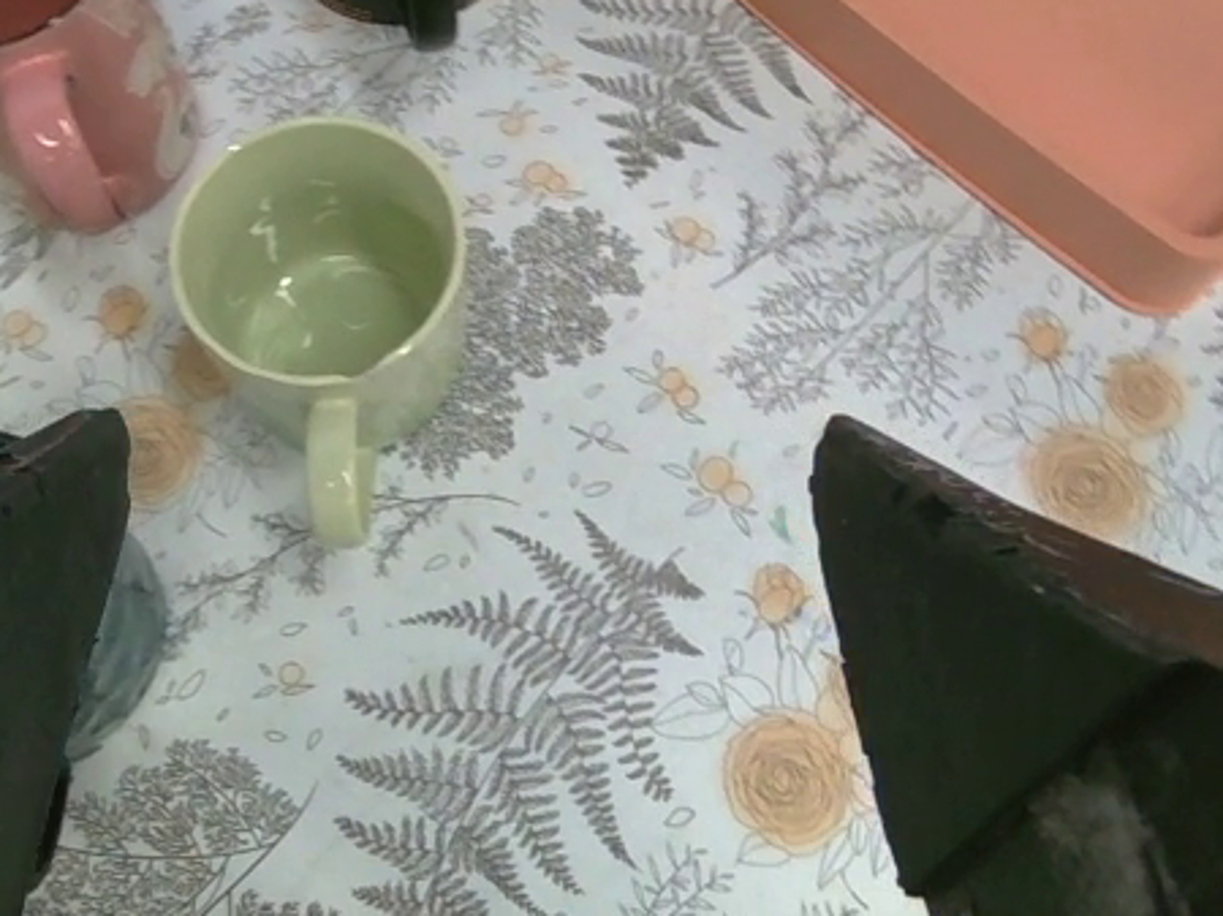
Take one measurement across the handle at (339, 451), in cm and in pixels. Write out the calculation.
Actual size ≈ 4.2 cm
Edges: (334, 395), (348, 546)
Size in the image = √((348 - 334)² + (546 - 395)²) = 152 px
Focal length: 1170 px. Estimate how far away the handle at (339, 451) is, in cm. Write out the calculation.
Distance = focal length × actual size / size in the image = 1170 × 4.2 / 152 = 32.3 cm
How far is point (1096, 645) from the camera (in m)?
0.08
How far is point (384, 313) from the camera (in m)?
0.42
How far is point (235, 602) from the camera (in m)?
0.39
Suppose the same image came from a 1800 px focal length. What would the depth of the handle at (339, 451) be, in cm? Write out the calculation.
Distance = focal length × actual size / size in the image = 1800 × 4.2 / 152 = 49.7 cm
